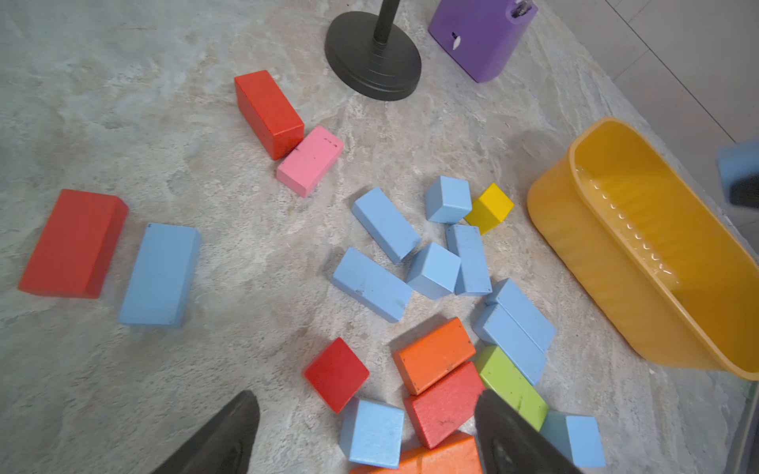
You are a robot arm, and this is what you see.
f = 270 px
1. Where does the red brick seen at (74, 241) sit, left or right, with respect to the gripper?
left
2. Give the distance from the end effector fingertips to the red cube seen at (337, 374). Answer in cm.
about 6.5 centimetres
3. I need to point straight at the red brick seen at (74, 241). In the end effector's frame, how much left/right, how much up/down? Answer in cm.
left by 16.9 centimetres / up by 2.2 centimetres
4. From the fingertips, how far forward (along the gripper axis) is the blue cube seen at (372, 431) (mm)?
about 29 millimetres
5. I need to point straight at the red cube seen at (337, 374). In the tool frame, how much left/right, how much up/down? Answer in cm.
left by 1.9 centimetres / down by 4.4 centimetres
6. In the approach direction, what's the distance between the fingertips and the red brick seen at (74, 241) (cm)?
about 7.5 centimetres
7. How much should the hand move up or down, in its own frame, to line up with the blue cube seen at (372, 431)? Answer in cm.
down by 6.9 centimetres
